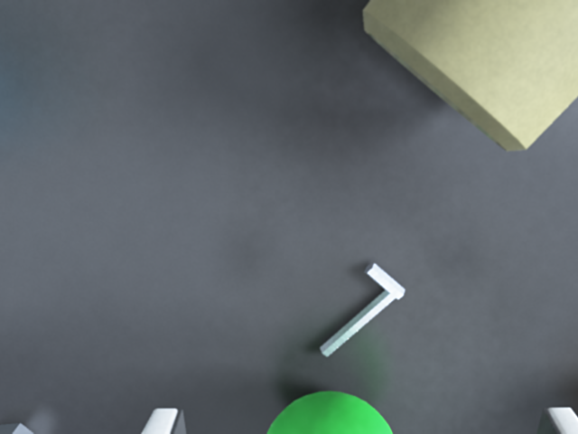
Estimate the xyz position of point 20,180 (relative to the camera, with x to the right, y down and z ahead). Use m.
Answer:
(-0.075, -0.010, 0.142)

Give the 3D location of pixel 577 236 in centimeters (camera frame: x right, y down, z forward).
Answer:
(8.3, 0.6, 13.5)

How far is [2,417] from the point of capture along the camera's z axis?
0.582 feet

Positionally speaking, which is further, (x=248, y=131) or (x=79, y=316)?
(x=79, y=316)

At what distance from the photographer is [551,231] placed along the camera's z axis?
0.442 ft

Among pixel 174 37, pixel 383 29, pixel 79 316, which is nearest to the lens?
pixel 383 29

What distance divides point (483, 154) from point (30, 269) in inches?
5.41

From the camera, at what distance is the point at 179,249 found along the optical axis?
0.480ft

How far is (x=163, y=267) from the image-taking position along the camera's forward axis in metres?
0.149

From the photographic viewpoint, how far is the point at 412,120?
12.6 centimetres

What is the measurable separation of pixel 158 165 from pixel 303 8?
0.187 ft

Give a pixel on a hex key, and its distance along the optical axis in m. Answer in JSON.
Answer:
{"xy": [368, 311], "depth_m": 0.146}

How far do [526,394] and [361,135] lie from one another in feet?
0.345

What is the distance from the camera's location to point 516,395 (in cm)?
15.8

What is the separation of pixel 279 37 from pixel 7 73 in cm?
7.1

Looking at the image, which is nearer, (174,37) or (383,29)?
(383,29)

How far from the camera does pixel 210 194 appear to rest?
0.456 ft

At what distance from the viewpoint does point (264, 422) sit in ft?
0.558
